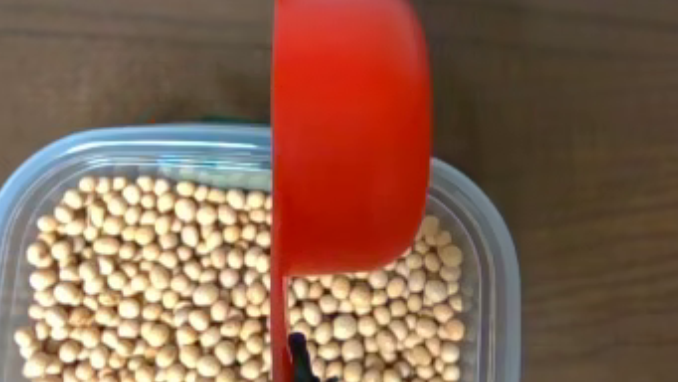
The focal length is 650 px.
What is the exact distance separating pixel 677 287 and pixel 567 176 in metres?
0.06

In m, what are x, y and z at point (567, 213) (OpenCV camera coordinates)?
(0.090, 0.009, 0.265)

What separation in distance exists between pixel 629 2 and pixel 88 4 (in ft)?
0.75

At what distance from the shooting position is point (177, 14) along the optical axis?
275mm

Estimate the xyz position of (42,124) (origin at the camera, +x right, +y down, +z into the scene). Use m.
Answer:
(-0.125, -0.028, 0.263)

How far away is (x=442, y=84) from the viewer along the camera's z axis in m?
0.27

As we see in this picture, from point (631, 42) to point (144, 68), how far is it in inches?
7.98

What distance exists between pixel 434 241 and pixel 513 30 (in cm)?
11.9

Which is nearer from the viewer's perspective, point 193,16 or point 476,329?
point 476,329

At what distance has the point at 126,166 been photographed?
0.645 ft

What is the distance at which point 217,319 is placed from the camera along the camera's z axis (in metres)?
0.20

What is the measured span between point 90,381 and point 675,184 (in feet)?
0.76

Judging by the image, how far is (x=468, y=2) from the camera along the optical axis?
11.05 inches

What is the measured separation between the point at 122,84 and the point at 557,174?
18.3cm

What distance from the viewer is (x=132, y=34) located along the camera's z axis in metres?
0.27

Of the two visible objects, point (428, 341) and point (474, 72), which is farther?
point (474, 72)

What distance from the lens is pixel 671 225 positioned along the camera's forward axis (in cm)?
26.6

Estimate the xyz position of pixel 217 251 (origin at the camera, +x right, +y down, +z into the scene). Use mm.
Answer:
(-39, 19, 204)

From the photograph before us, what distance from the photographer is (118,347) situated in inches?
7.59

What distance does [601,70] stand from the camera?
278 mm

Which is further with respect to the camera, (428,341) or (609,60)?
(609,60)
